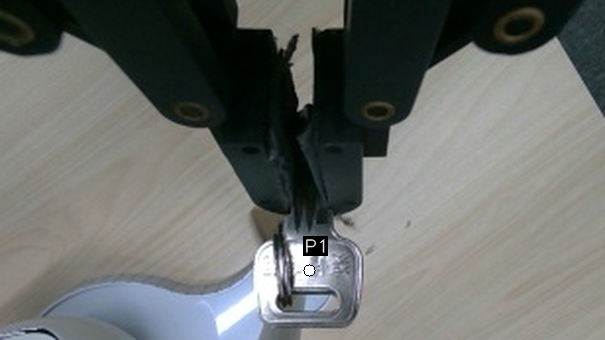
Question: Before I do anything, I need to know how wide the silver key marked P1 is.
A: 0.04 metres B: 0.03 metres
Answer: B: 0.03 metres

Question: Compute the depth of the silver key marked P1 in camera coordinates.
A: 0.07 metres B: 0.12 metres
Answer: B: 0.12 metres

